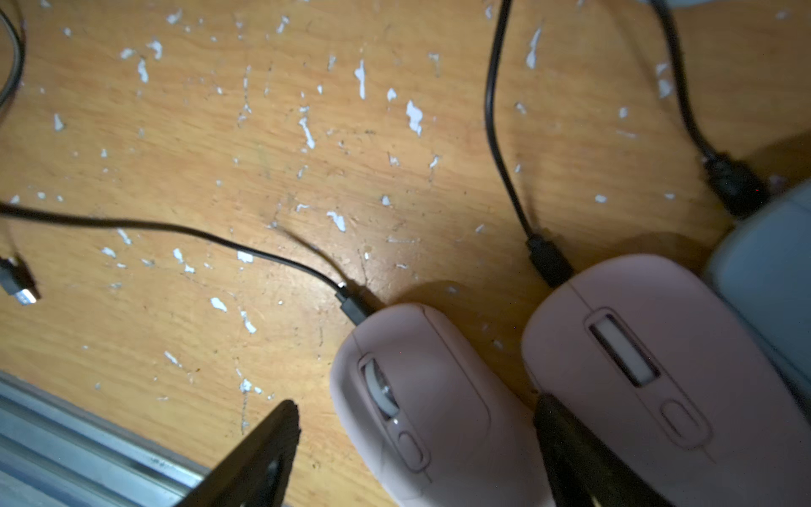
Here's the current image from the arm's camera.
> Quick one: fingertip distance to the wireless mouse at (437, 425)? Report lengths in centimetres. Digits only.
0.5
